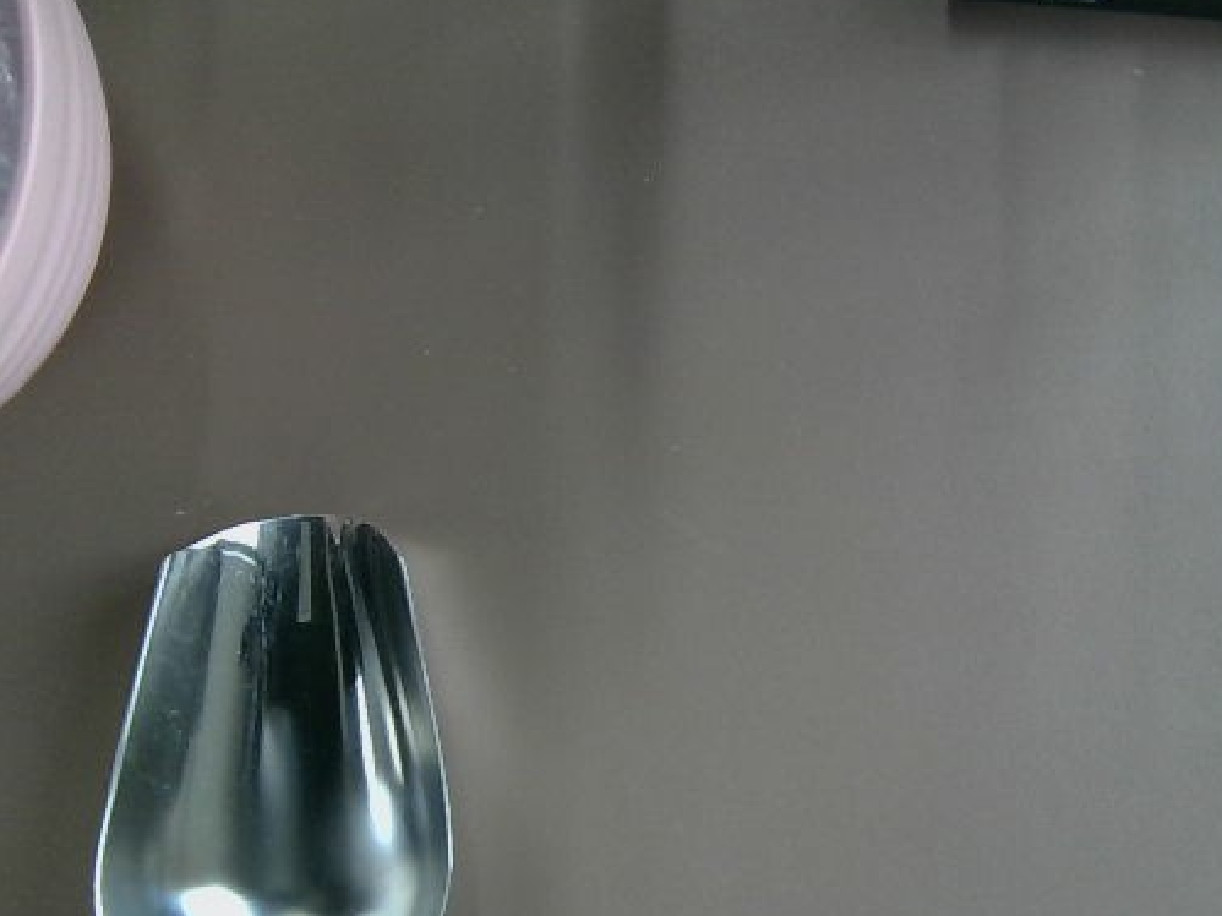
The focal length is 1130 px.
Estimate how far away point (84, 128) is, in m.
0.271
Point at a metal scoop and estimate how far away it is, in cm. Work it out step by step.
Position in the image: (277, 816)
Edges: (106, 808), (451, 865)
Size in pixels = sqrt((451 - 106)**2 + (865 - 808)**2) = 350 px
True size ~ 9.7 cm
Distance = focal length * true size / size in pixels = 1130 * 9.7 / 350 = 31.3 cm
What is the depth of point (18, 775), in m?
0.346
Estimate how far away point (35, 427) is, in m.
0.341
